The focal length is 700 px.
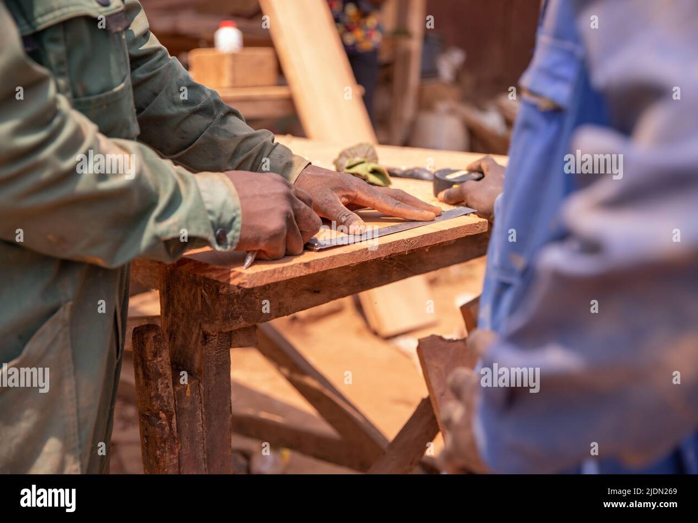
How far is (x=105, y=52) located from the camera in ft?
4.23

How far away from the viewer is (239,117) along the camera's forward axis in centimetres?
192

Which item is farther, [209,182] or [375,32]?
[375,32]

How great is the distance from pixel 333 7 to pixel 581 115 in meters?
4.87

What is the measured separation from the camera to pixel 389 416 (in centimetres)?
400

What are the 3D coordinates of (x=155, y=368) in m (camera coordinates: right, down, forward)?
(-0.45, 0.25, 1.64)

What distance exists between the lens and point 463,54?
9352 mm

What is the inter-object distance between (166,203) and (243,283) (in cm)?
23

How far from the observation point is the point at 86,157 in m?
1.16

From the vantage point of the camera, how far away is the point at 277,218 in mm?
1393

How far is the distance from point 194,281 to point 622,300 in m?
1.00

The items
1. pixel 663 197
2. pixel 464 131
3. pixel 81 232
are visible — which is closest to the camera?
pixel 663 197

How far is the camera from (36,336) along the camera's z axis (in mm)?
1230

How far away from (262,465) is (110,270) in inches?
82.1

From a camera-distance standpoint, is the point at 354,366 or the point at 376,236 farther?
the point at 354,366

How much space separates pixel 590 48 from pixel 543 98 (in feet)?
0.43

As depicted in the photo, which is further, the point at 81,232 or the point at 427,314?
the point at 427,314

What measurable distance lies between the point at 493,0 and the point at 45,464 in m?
9.28

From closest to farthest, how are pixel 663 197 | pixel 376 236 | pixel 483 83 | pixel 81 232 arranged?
pixel 663 197, pixel 81 232, pixel 376 236, pixel 483 83

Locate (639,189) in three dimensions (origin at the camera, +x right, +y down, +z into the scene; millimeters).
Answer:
(334, -83, 804)

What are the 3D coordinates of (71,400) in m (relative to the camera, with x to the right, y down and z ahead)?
(-0.51, 0.25, 1.28)

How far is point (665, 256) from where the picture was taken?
30.7 inches

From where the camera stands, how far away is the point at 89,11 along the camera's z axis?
47.9 inches
